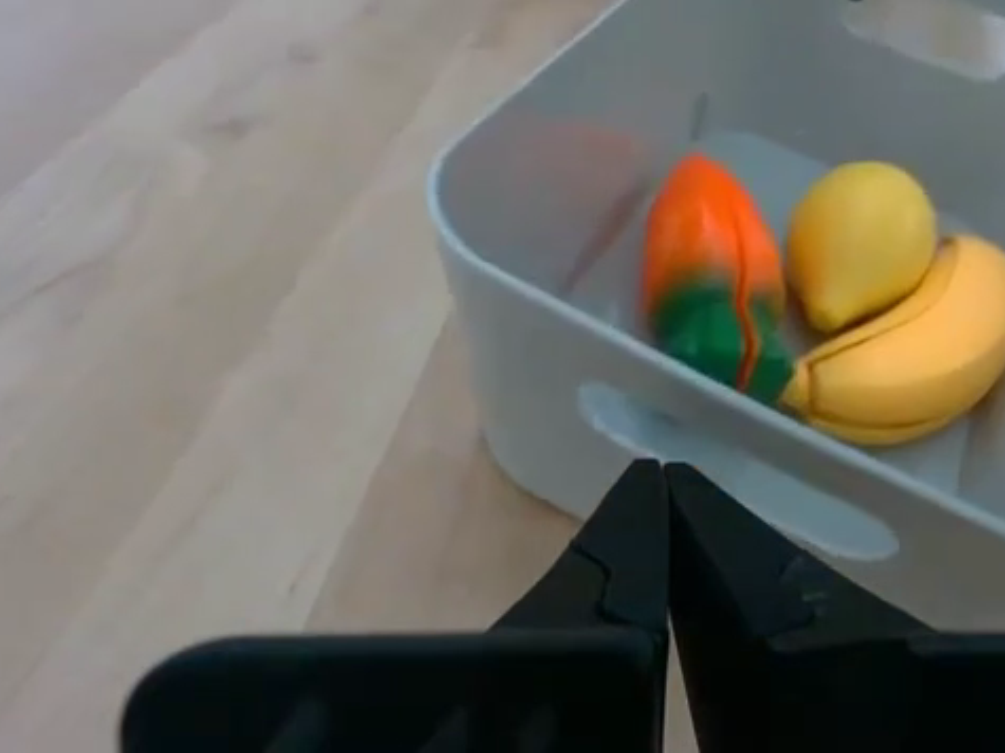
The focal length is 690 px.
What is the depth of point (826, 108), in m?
0.255
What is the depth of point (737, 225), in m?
0.186
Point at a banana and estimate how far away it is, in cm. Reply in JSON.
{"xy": [919, 354], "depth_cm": 18.2}
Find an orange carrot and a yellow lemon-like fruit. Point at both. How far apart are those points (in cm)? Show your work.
Orange carrot: at (705, 259), depth ≈ 17.9 cm
Yellow lemon-like fruit: at (868, 242), depth ≈ 19.2 cm
Offset in the image plane ≈ 4.8 cm
Depth offset = 19.2 - 17.9 = 1.3 cm
Total distance = √(offset in the image plane² + depth offset²) = √(4.8² + 1.3²) = 5.0 cm
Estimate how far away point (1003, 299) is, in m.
0.192
